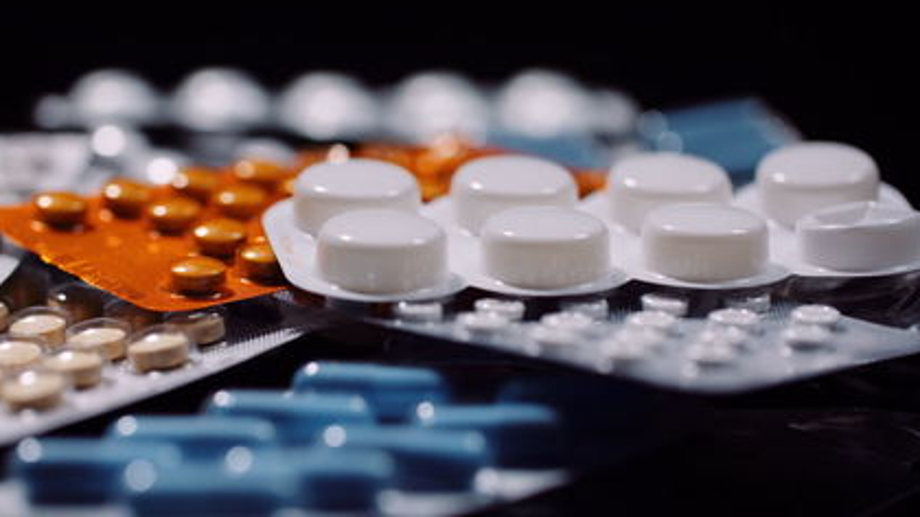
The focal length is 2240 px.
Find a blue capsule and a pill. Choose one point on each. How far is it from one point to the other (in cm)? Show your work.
Blue capsule: pixel (193, 434), depth ≈ 22.2 cm
Pill: pixel (292, 410), depth ≈ 22.8 cm
Offset in the image plane ≈ 1.0 cm
Depth offset = 22.8 − 22.2 = 0.6 cm
Distance = √(offset in the image plane² + depth offset²) = √(1.0² + 0.6²) = 1.2 cm
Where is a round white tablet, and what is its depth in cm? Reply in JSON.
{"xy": [382, 253], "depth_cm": 24.6}
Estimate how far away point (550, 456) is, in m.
0.226
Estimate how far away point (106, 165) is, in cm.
32.6
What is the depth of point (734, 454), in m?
0.238
